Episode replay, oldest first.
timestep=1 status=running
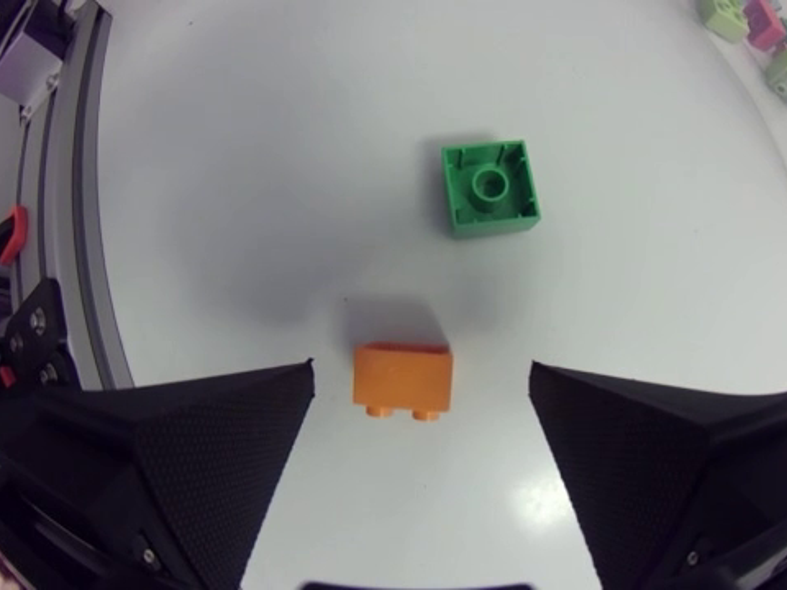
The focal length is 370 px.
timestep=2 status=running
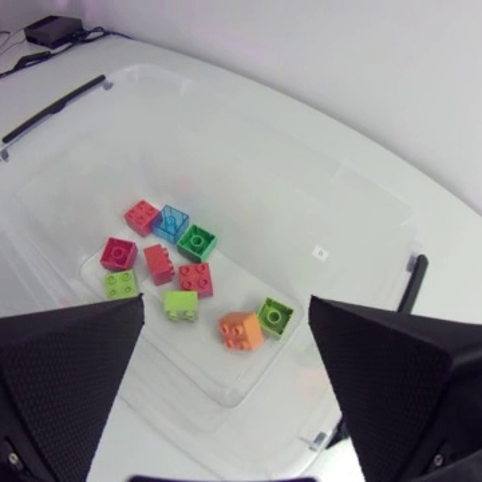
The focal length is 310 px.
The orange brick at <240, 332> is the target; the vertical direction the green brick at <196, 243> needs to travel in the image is down.
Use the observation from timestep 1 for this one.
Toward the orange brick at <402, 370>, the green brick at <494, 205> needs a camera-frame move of 32 millimeters to the left, 56 millimeters down and 17 millimeters back.
